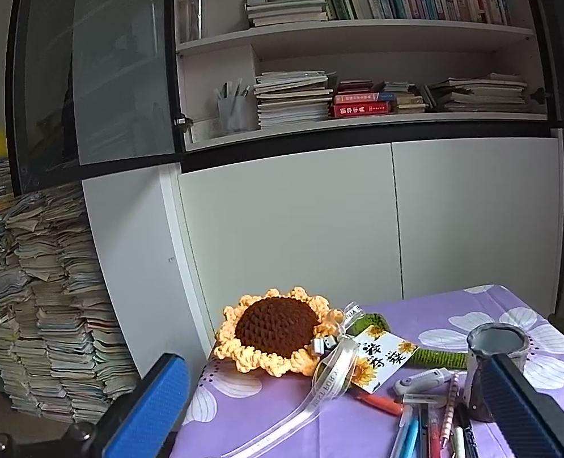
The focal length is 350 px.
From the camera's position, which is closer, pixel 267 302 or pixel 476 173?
pixel 267 302

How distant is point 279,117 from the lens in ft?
2.75

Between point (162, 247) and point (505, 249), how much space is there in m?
0.90

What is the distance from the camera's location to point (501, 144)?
0.76m

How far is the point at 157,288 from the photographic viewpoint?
824 millimetres

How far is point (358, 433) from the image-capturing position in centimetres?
34.1

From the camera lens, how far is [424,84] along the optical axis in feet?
3.38

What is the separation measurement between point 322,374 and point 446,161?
2.042 ft

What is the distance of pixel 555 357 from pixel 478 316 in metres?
0.17

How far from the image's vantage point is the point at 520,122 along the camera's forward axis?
76.1cm

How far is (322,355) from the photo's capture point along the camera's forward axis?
0.47 metres

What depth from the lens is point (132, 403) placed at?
8.1 cm

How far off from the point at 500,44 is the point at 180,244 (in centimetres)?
113.0

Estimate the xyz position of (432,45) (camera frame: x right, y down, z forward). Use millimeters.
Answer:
(451, -601, 927)

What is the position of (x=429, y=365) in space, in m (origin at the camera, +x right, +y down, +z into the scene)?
(0.200, 0.188, 0.422)

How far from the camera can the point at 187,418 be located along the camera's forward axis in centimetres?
41.2

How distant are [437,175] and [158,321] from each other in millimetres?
797

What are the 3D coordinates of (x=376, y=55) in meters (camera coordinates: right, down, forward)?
(0.291, -0.584, 1.025)

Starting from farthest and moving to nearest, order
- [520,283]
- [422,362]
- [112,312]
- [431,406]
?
[112,312] > [520,283] > [422,362] > [431,406]

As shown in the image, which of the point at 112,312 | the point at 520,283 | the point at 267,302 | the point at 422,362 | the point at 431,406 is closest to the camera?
the point at 431,406

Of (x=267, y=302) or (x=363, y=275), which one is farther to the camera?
(x=363, y=275)

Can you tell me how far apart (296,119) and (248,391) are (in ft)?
2.08

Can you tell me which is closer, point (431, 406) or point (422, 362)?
point (431, 406)
